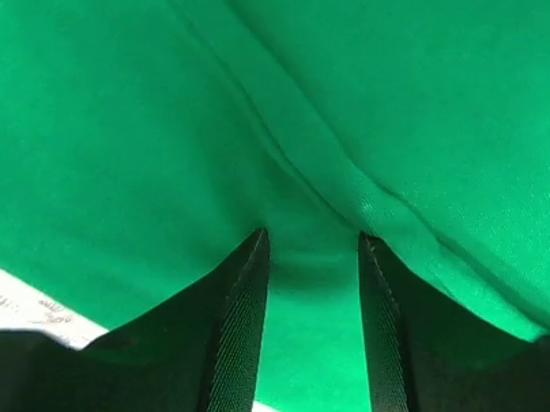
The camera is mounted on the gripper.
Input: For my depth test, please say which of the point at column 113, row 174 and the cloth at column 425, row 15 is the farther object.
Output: The point at column 113, row 174
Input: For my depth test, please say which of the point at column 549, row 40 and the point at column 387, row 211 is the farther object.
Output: The point at column 387, row 211
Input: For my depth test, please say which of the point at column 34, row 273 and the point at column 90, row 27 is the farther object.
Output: The point at column 34, row 273
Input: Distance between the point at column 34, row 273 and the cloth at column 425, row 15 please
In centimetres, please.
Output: About 12.8 centimeters
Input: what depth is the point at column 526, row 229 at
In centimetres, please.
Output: About 13.4 centimeters
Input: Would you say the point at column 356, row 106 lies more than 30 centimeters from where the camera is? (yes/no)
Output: No
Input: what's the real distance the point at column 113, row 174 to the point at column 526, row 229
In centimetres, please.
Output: About 10.6 centimeters
